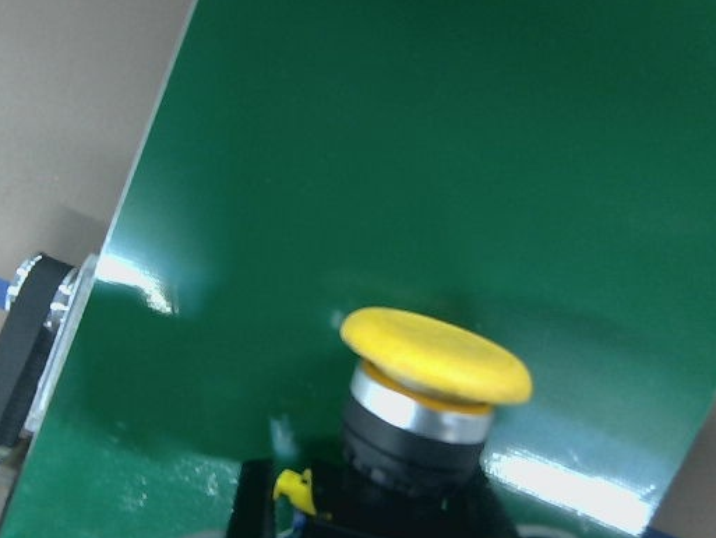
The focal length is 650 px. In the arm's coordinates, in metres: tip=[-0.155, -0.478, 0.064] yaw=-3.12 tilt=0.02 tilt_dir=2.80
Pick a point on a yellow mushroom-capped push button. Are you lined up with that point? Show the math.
Yellow mushroom-capped push button: at (436, 359)
Going straight down, the gripper lands at: (358, 497)
Error right in the picture ≈ 0.012 m
Error up in the picture ≈ 0.044 m
Picture right, in the arm's axes = (cos(yaw), sin(yaw)) = (cos(-3.12), sin(-3.12)) = (-1.000, -0.022)
Picture up, in the arm's axes = (-sin(yaw), cos(yaw)) = (0.022, -1.000)
Move = error right × picture right + error up × picture up = 0.012 × (-1.000, -0.022) + 0.044 × (0.022, -1.000) = (-0.011, -0.044) m
Goal = tip + move = (-0.155, -0.478) + (-0.011, -0.044) = (-0.166, -0.522) m
Distance to move = √((-0.011)² + (-0.044)²) = 0.045 m
Lined up (within 0.02 m)? 0.045 ≥ 0.02, so no
